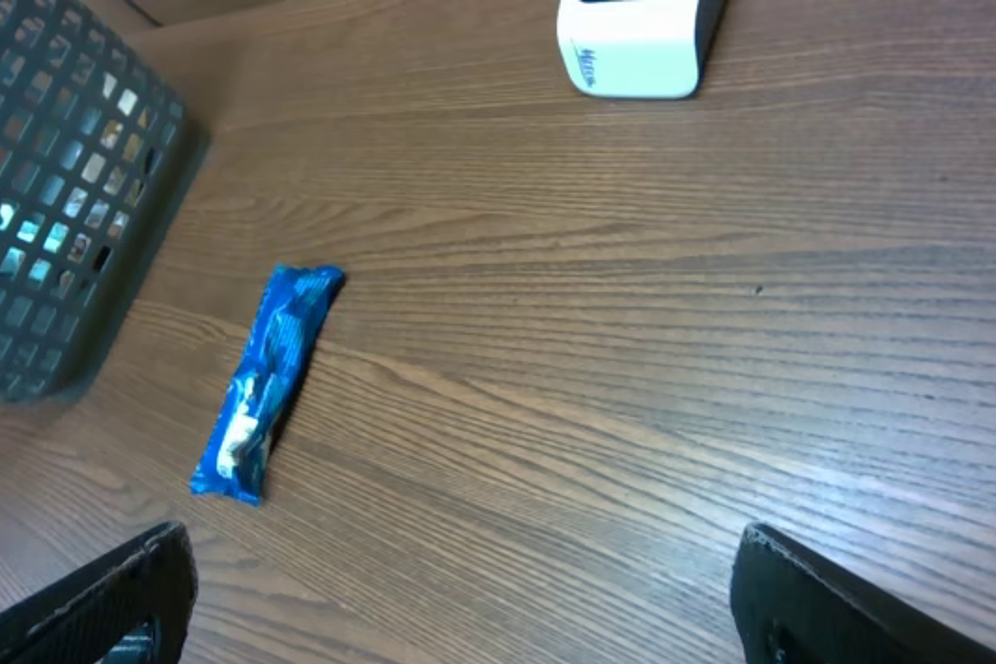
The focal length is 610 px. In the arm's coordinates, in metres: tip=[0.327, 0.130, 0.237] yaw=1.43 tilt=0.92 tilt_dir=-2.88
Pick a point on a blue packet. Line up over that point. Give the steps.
Blue packet: pixel (301, 288)
Going straight down, the gripper lands at: (689, 574)
Gap right in the image ≈ -0.260 m
Gap up in the image ≈ 0.209 m
Image right, in the arm's axes = (cos(yaw), sin(yaw)) = (cos(1.43), sin(1.43)) = (0.140, 0.990)
Image up, in the arm's axes = (-sin(yaw), cos(yaw)) = (-0.990, 0.140)
Move = gap right × image right + gap up × image up = -0.260 × (0.140, 0.990) + 0.209 × (-0.990, 0.140) = (-0.243, -0.228) m
Goal = tip + move = (0.327, 0.130) + (-0.243, -0.228) = (0.084, -0.098) m
Distance to move = √((-0.243)² + (-0.228)²) = 0.333 m
Lined up before the move (within 0.02 m)? 0.333 ≥ 0.02, so no
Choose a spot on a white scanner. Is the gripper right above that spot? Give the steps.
White scanner: pixel (634, 40)
Going straight down, the gripper lands at: (689, 574)
Gap right in the image ≈ 0.015 m, ignoring height (the point only appears left of the landing spot because of the viewpoint)
Gap up in the image ≈ 0.298 m
Image right, in the arm's axes = (cos(yaw), sin(yaw)) = (cos(1.43), sin(1.43)) = (0.140, 0.990)
Image up, in the arm's axes = (-sin(yaw), cos(yaw)) = (-0.990, 0.140)
Move = gap right × image right + gap up × image up = 0.015 × (0.140, 0.990) + 0.298 × (-0.990, 0.140) = (-0.293, 0.057) m
Goal = tip + move = (0.327, 0.130) + (-0.293, 0.057) = (0.034, 0.187) m
Distance to move = √((-0.293)² + 0.057²) = 0.298 m
Lined up (within 0.02 m)? 0.298 ≥ 0.02, so no
